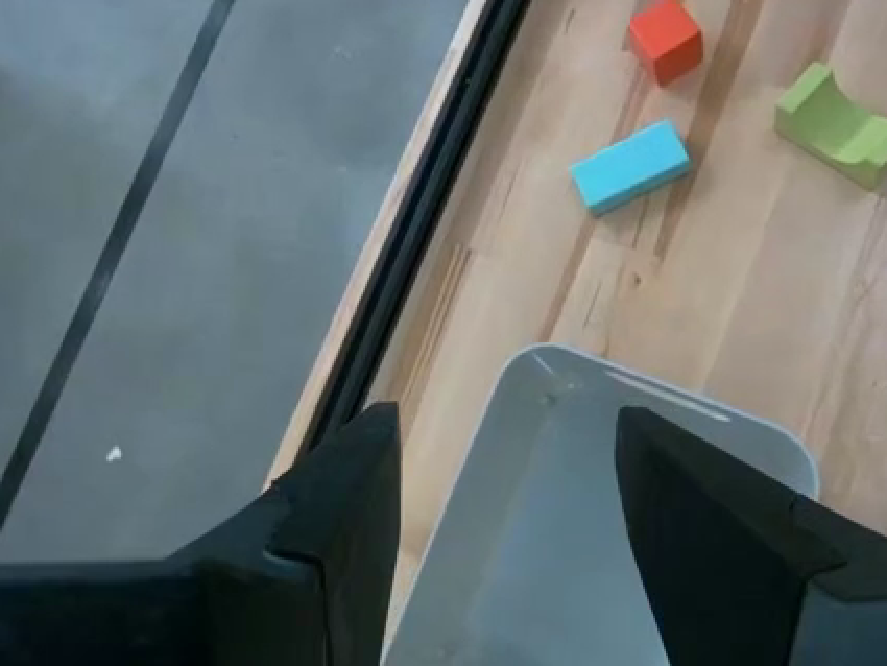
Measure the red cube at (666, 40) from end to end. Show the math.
Actual size ≈ 4.3 cm
Opposite edges: (645, 6), (686, 71)
Size in pixels = √((686 - 645)² + (71 - 6)²) = 77 px
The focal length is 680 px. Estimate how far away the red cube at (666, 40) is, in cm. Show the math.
Distance from the camera = focal length · actual size / size in pixels = 680 · 4.3 / 77 = 38.0 cm
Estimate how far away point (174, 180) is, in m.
1.74
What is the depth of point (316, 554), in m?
0.06
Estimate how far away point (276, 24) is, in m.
1.73
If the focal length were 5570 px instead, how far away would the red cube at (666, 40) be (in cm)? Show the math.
Distance from the camera = focal length · actual size / size in pixels = 5570 · 4.3 / 77 = 311.1 cm
